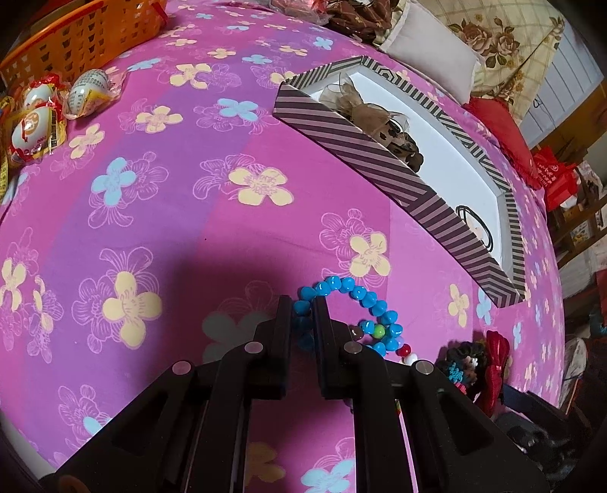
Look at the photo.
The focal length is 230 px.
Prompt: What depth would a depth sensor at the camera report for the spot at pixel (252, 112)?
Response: 18.2 centimetres.

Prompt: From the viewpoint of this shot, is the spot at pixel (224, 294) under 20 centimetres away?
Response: Yes.

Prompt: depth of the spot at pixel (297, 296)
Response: 13.5 centimetres.

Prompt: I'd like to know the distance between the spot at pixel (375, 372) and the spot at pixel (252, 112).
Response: 21.1 centimetres.

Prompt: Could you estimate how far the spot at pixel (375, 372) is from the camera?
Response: 6.7 centimetres.

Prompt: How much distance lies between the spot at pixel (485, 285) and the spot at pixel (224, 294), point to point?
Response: 24.8 centimetres.

